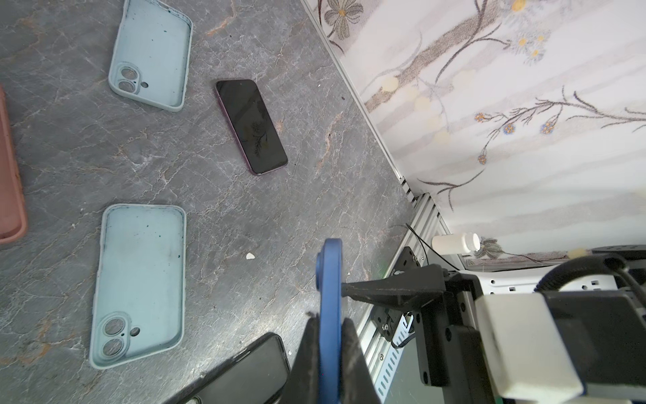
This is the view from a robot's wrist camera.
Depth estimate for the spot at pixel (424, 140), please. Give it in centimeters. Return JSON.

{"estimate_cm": 62.3}

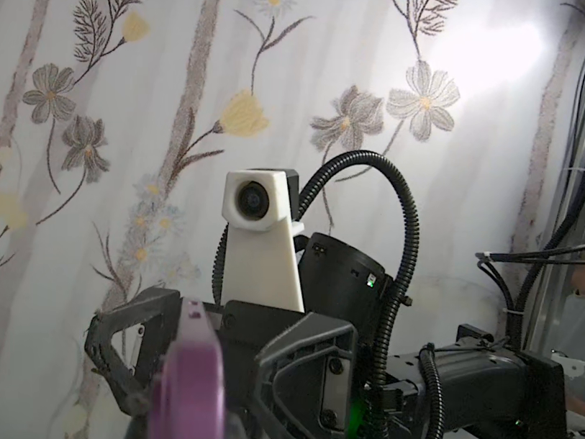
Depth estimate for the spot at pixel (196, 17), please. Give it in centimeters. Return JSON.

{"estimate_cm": 76.1}

